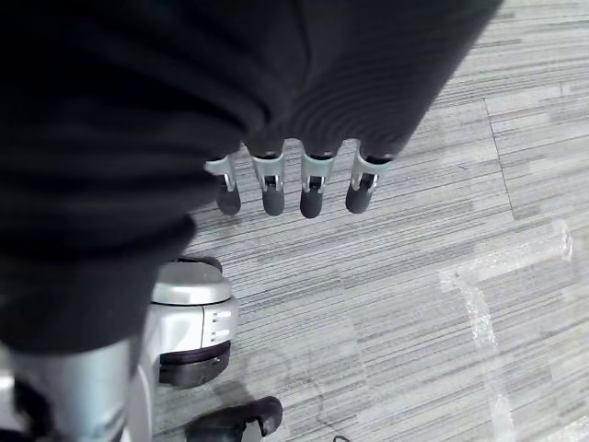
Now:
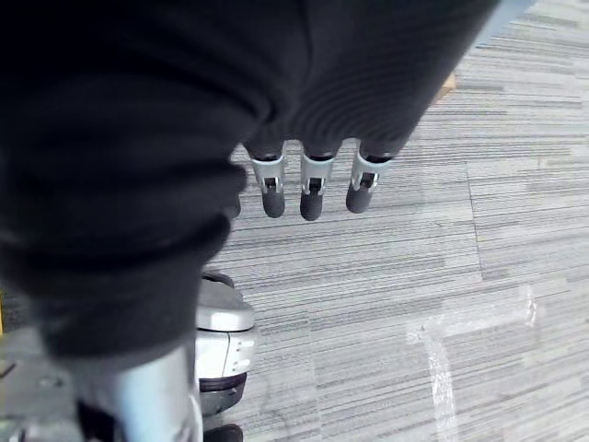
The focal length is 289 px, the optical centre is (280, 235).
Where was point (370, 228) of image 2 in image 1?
[392, 181]
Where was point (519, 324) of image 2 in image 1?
[556, 260]
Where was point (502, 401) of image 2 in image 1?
[545, 338]
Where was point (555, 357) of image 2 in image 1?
out of view
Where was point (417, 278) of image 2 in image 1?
[446, 225]
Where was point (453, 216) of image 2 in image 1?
[477, 157]
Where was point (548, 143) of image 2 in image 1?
[569, 68]
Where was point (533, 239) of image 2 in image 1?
[563, 171]
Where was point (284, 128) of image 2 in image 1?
on the gripper
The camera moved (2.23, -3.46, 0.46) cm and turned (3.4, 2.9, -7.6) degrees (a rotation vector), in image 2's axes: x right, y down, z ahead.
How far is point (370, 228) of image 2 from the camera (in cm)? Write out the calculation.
Match in image 1: (392, 181)
Lens distortion: small
Corrected for the turn = (392, 181) rotated by (-3.4, -2.9, 7.6) degrees = (380, 213)
Parallax in y = 213 - 228 = -15 px
Pixels from centre = 213 - 235 = -22 px
Depth = (focal length · move down - pixels from centre · move ahead) / parallax = (289 · (-3.46) - (-22) · 0.46) / (-15) = (-999.94 - (-10.12)) / (-15) = -989.82 / (-15) = 66.0 cm
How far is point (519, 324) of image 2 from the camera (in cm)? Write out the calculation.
Match in image 1: (556, 260)
Lens distortion: small
Corrected for the turn = (556, 260) rotated by (-3.4, -2.9, 7.6) degrees = (525, 310)
Parallax in y = 310 - 324 = -14 px
Pixels from centre = 310 - 235 = 75 px
Depth = (focal length · move down - pixels from centre · move ahead) / parallax = (289 · (-3.46) - 75 · 0.46) / (-14) = (-999.94 - 34.5) / (-14) = -1034.44 / (-14) = 73.9 cm
